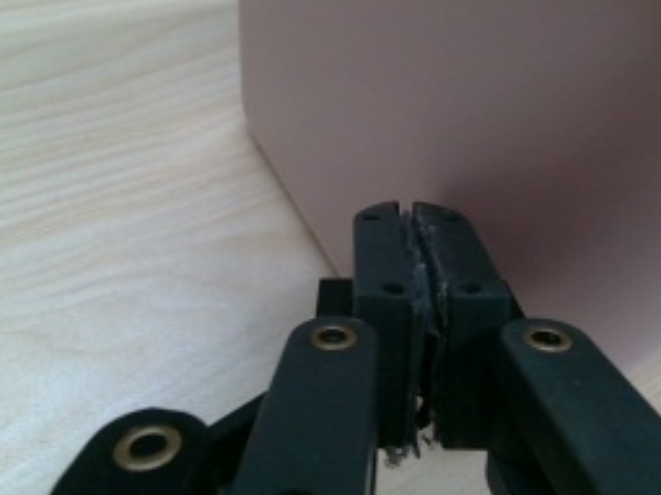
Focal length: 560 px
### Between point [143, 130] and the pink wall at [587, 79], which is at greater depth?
Point [143, 130]

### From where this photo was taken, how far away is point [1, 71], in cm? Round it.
Approx. 21 centimetres

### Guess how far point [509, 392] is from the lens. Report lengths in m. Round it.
Approx. 0.07 metres

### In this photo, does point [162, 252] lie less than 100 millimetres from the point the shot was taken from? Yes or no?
No

